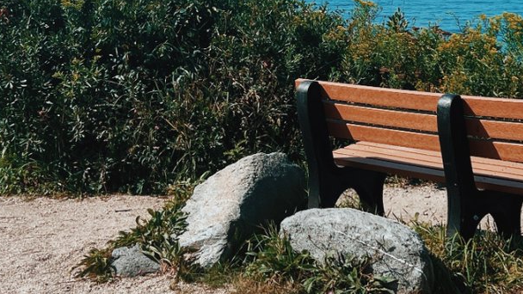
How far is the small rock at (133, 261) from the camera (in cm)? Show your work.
Opposite edges: (113, 269), (159, 264)
True size ≈ 27.6 cm
Size in pixels = √((159 - 113)² + (269 - 264)²) = 46 px
Focal length ≈ 910 px
Distance from the camera = focal length × true size / size in pixels = 910 × 27.6 / 46 = 546.0 cm
